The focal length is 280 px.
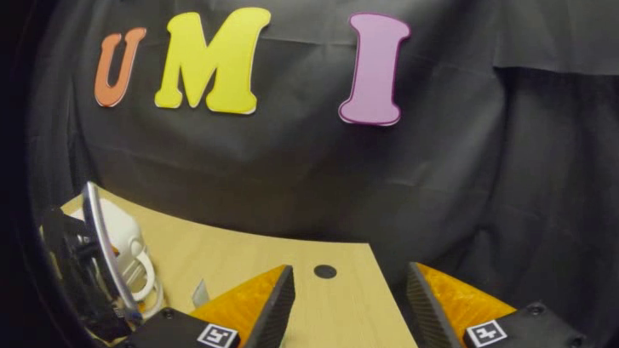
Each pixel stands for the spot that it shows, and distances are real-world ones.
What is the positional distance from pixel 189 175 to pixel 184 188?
0.173 feet

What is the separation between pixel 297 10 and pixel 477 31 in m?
0.544

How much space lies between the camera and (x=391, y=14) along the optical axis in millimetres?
616

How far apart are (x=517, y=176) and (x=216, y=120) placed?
2.944ft

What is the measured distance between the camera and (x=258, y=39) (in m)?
0.656

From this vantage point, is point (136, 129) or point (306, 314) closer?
point (306, 314)

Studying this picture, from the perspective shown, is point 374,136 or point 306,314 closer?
point 306,314

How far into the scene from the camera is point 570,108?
1.606 ft

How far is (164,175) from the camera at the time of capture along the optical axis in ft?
2.564

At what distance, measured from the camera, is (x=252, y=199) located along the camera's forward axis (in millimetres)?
791

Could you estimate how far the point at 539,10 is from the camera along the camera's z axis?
1.572 ft

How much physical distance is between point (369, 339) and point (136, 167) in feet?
2.731

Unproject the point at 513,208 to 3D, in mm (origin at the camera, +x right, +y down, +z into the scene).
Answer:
(615, 125, 680)

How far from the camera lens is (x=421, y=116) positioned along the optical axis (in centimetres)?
70.8

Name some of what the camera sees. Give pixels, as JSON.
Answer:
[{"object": "suitcase", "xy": [124, 246]}]

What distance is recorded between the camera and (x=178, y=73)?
697 mm

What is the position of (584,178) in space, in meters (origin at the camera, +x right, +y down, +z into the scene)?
(0.700, 0.018, 0.457)
